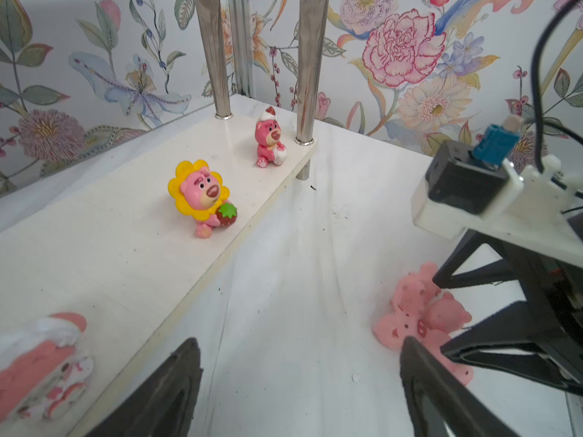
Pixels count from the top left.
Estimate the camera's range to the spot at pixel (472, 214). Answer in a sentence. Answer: The spot at pixel (472, 214) lies at roughly 13.3 centimeters from the camera.
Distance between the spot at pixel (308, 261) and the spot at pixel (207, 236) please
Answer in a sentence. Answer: Going straight from the spot at pixel (308, 261) to the spot at pixel (207, 236) covers 13.0 centimeters.
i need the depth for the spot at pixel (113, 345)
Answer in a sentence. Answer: The spot at pixel (113, 345) has a depth from the camera of 18.2 centimeters.
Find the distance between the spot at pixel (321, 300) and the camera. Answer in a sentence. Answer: The camera sees the spot at pixel (321, 300) at a depth of 28.1 centimeters.
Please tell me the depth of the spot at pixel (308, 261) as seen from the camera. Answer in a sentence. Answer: The camera is separated from the spot at pixel (308, 261) by 31.6 centimeters.
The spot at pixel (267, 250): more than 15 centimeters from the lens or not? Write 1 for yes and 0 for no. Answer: 1
